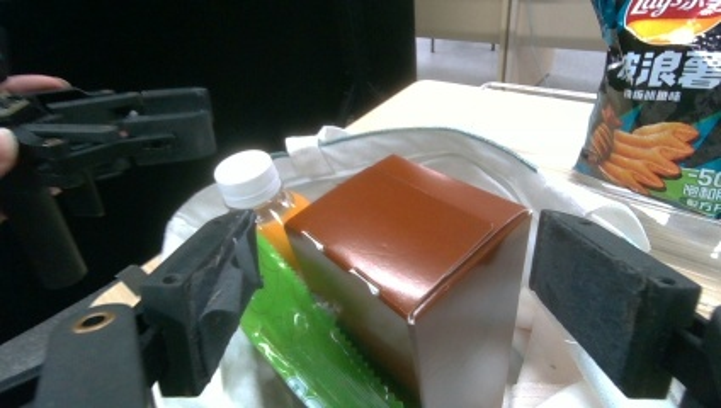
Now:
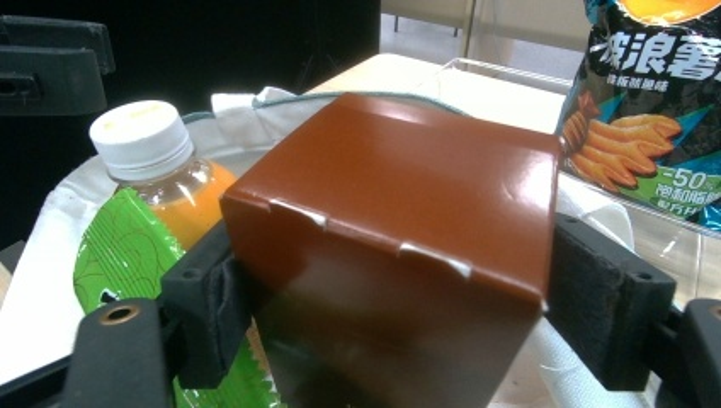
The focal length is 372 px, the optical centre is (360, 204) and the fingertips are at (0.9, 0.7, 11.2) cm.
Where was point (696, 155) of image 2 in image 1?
[716, 156]
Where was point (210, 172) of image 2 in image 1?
[291, 200]
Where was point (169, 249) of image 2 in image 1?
[278, 265]
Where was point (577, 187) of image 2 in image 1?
[581, 192]
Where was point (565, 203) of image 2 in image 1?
[571, 205]
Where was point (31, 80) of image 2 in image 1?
[173, 137]
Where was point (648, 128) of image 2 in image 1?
[668, 134]
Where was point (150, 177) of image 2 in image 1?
[253, 206]
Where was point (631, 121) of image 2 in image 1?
[651, 129]
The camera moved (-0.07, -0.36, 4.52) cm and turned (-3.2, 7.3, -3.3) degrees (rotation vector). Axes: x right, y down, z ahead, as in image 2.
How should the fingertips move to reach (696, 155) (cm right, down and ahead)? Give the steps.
In image 1: (716, 156)
Lens distortion: small
Corrected for the turn = (716, 156) rotated by (3.2, -7.3, 3.3) degrees = (639, 158)
Shift in x = 639 - 696 = -57 px
Pixels from centre = 639 - 360 = 279 px
Depth = (focal length * move right - pixels from centre * move ahead) / shift = (372 * (-0.07) - 279 * 4.52) / (-57) = (-26.04 - 1261.08) / (-57) = -1287.12 / (-57) = 22.6 cm
Right of the camera ~ 20.7 cm
Down from the camera ~ -3.0 cm
From the fingertips = (right, down, depth) - fingertips = (20.7, -3.0, 22.6) - (0.9, 0.7, 11.2) = (19.8, -3.7, 11.4) cm
Between the fingers? no
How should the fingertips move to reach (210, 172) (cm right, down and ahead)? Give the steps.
In image 1: (291, 200)
Lens distortion: small
Corrected for the turn = (291, 200) rotated by (3.2, -7.3, 3.3) degrees = (241, 173)
Shift in x = 241 - 210 = 31 px
Pixels from centre = 241 - 360 = -119 px
Depth = (focal length * move right - pixels from centre * move ahead) / shift = (372 * (-0.07) - (-119) * 4.52) / 31 = (-26.04 - (-537.88)) / 31 = 511.84 / 31 = 16.5 cm
Right of the camera = (x - centre x) * depth / focal length = (210 - 360) * 16.5 / 372 = -6.7 cm
Down from the camera = (y - centre y) * depth / focal length = (172 - 204) * 16.5 / 372 = -1.4 cm
From the fingertips = (right, down, depth) - fingertips = (-6.7, -1.4, 16.5) - (0.9, 0.7, 11.2) = (-7.6, -2.1, 5.3) cm
Between the fingers? no
